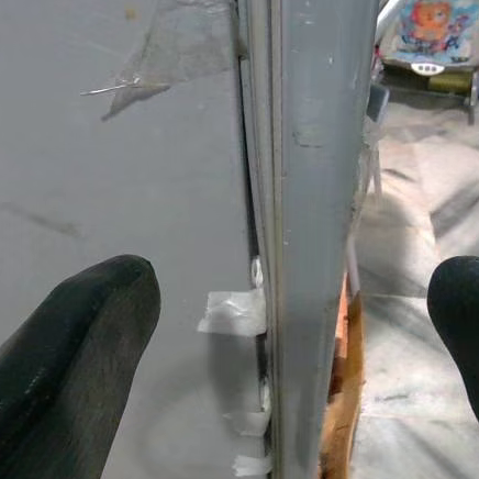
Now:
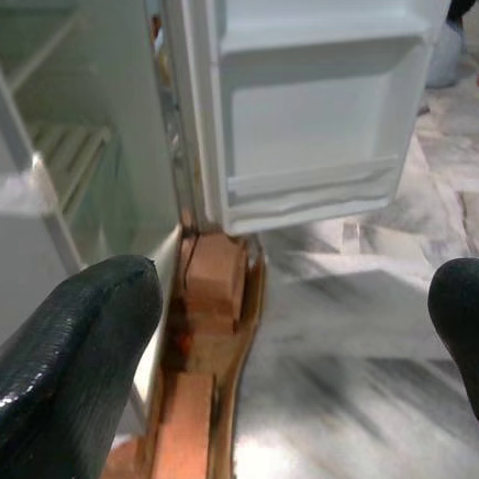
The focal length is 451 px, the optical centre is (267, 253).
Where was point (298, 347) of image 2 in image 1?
[404, 408]
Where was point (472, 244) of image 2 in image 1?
out of view
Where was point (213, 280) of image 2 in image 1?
hidden
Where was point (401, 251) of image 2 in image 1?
out of view
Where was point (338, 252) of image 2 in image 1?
hidden
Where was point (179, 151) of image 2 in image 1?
hidden
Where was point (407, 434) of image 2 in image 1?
out of view
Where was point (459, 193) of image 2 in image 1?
out of view
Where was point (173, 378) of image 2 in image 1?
hidden
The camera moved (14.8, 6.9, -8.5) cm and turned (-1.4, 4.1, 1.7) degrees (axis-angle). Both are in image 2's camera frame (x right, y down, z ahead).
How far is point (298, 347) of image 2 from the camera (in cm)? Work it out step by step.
In image 1: (404, 408)
Lens distortion: small
Without the rotation = (404, 408) rotated by (1.4, -4.1, -1.7) degrees = (373, 389)
Shift in x = 373 - 298 = 75 px
Pixels from centre = 373 - 267 = 106 px
Depth = (focal length × move right - pixels from centre × move ahead) / shift = (451 × 14.8 - 106 × (-8.5)) / 75 = (6674.8 - (-901)) / 75 = 7575.8 / 75 = 101.0 cm
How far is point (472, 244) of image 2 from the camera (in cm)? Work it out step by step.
In image 1: out of view, so can't triangulate
Estimated depth ≈ 125.2 cm
